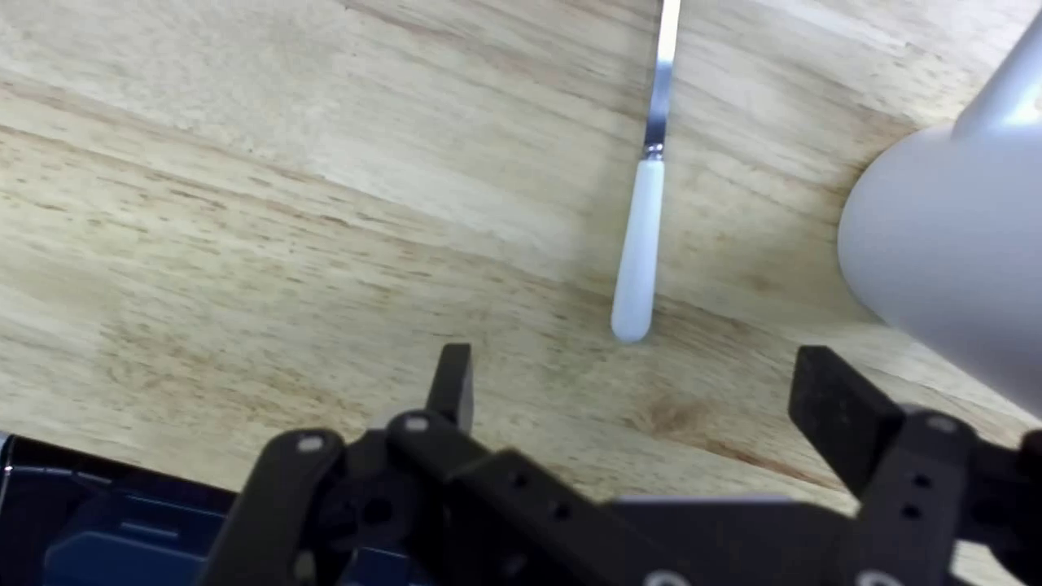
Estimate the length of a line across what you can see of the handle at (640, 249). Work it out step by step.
Real size ≈ 6.1 cm
Edge pixels: (628, 342), (653, 160)
Size in the image = √((653 − 628)² + (342 − 160)²) = 184 px
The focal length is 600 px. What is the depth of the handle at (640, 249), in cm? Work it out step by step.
Depth = focal length × real size ÷ size in the image = 600 × 6.1 ÷ 184 = 19.9 cm
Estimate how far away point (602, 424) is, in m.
0.222
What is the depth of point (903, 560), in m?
0.073
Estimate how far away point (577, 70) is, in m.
0.185
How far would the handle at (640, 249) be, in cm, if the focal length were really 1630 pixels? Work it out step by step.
Depth = focal length × real size ÷ size in the image = 1630 × 6.1 ÷ 184 = 54.0 cm
